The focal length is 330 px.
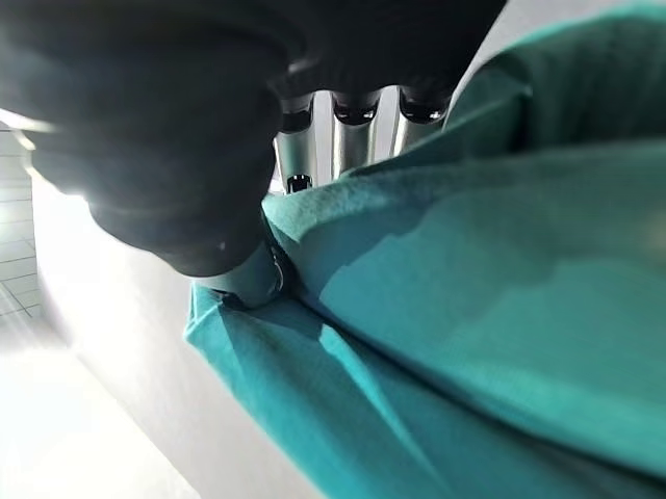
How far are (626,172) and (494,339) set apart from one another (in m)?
0.044

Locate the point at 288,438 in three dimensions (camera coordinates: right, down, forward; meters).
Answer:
(-0.006, 0.038, 0.072)

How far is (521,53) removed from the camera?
86 mm

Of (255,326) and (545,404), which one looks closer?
(545,404)

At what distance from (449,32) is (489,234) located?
4.5cm

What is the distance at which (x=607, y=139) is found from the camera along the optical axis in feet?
0.259

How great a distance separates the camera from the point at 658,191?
6.5cm

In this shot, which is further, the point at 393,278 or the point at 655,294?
the point at 393,278

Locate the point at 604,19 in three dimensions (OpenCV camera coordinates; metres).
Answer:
(0.072, -0.061, 0.079)

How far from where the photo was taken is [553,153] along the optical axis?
0.251ft

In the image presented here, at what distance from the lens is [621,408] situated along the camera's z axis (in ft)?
0.185

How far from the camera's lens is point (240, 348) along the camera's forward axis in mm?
88

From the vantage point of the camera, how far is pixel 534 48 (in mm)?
84

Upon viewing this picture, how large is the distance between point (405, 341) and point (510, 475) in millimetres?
34

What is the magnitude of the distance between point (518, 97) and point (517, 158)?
0.018 metres

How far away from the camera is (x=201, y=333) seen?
0.295ft

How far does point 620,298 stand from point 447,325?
0.113 feet

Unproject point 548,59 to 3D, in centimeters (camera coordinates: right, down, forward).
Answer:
(5.8, -5.1, 8.1)

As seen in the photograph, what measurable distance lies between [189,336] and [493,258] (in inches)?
3.25

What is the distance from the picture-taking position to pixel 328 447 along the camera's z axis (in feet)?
0.228

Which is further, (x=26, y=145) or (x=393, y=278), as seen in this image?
(x=393, y=278)
